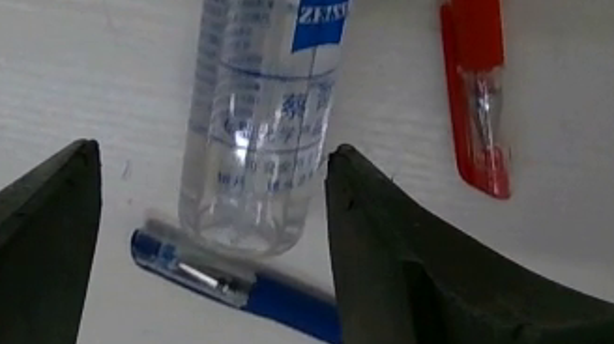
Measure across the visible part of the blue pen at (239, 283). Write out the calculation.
Actual span ≈ 1.3 cm
Edge pixels: (229, 306), (248, 264)
Span in the image = √((248 − 229)² + (306 − 264)²) = 46 px
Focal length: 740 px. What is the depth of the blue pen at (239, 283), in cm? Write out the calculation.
Distance = focal length × actual span ÷ span in the image = 740 × 1.3 ÷ 46 = 20.9 cm
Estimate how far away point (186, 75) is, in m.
0.185
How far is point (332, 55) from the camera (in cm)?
15.5
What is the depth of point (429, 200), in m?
0.191
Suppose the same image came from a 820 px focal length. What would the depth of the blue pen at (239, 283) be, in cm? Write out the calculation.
Distance = focal length × actual span ÷ span in the image = 820 × 1.3 ÷ 46 = 23.2 cm
